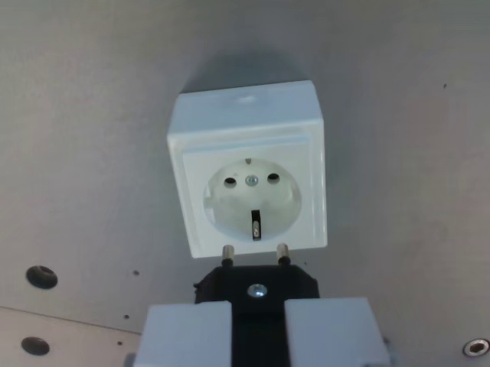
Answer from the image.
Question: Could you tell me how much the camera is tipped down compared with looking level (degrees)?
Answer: 61 degrees

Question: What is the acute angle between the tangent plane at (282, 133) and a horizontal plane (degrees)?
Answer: 29 degrees

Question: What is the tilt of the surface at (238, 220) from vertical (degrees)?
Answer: 26 degrees

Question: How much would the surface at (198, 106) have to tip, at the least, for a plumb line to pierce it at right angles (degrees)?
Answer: 88 degrees

